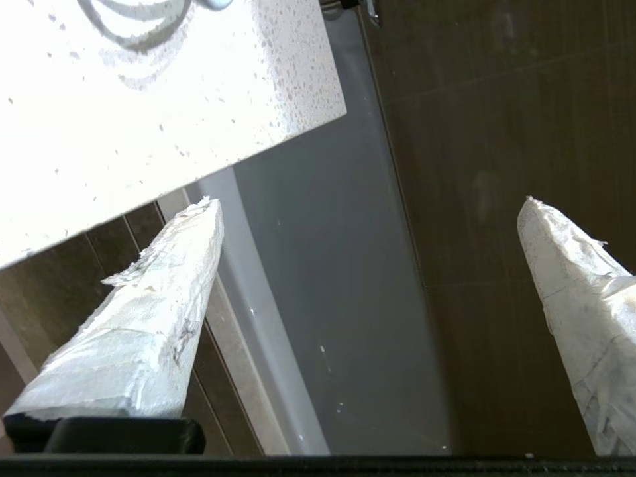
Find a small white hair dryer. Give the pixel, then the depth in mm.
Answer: No small white hair dryer in view, so I can't say.
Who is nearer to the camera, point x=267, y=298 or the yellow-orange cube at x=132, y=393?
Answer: I don't see the yellow-orange cube anywhere in the frame.
Point to a speckled counter, then give the depth in mm.
Answer: x=78, y=119, 156 mm
